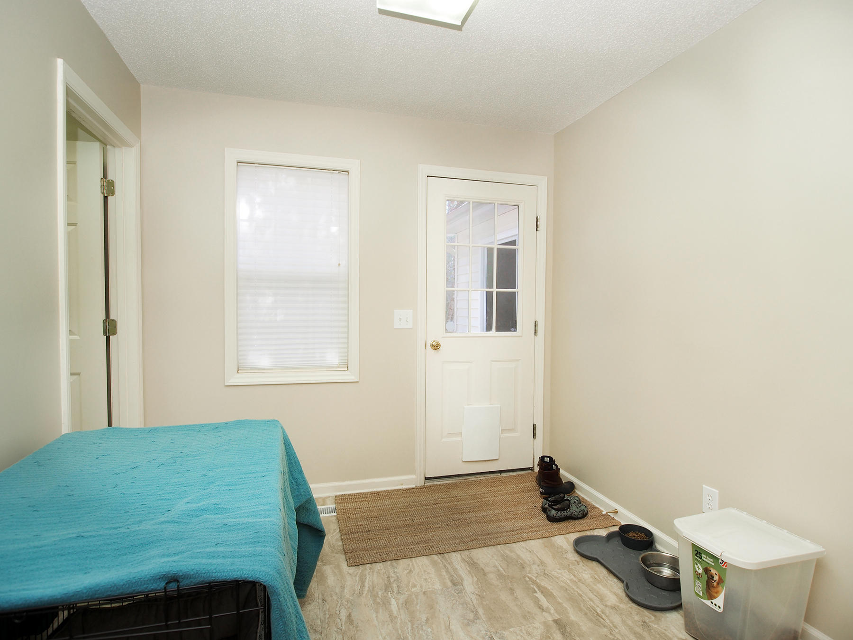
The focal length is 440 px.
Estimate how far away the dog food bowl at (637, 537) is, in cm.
225.4
